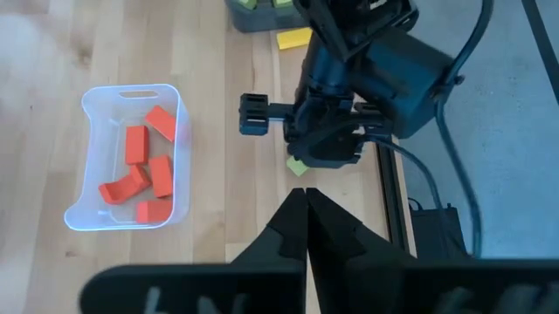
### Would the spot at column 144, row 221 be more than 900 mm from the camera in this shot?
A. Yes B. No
B

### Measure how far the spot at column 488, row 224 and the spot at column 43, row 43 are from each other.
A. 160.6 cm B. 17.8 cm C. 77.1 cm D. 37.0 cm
A

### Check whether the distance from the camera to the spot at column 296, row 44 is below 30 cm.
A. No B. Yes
A

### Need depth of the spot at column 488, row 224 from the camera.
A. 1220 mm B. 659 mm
A

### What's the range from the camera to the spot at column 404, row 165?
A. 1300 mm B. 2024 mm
A

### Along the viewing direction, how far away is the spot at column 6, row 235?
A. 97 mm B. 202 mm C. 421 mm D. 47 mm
C

